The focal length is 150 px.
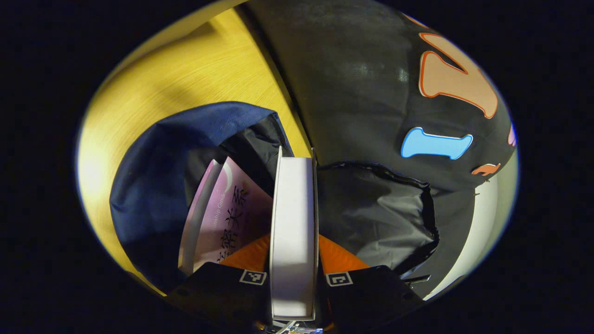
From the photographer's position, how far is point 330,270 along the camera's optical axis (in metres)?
0.072

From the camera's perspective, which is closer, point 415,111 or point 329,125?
point 415,111

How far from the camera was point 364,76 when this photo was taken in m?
0.228

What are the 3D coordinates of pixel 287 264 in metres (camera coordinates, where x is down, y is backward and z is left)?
(0.080, -0.089, 0.006)

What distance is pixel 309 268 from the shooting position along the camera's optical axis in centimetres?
8.6

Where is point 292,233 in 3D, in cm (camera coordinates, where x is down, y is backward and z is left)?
(5.7, -10.6, 0.2)

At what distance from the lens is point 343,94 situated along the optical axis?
0.294 meters

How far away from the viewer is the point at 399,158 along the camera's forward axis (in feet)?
1.477

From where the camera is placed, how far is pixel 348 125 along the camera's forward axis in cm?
38.9

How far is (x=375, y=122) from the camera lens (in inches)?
13.41

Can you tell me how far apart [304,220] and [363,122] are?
0.357m

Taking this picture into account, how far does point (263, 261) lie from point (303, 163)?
10.5 cm

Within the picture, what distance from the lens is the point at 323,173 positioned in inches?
9.27

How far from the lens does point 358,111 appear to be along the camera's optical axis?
0.328 meters

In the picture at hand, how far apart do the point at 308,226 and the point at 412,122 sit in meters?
0.398

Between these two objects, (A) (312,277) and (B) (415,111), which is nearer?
(A) (312,277)

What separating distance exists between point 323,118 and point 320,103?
5.6 centimetres

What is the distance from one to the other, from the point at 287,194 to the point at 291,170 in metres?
0.028

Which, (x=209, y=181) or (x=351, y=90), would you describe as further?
(x=351, y=90)

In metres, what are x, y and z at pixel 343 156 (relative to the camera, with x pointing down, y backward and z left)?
(-0.056, -0.542, -0.180)

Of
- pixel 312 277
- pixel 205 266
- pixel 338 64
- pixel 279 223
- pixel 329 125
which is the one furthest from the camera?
pixel 329 125

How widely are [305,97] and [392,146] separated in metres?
0.324

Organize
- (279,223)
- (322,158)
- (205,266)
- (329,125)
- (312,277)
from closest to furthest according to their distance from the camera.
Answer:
1. (205,266)
2. (312,277)
3. (279,223)
4. (329,125)
5. (322,158)
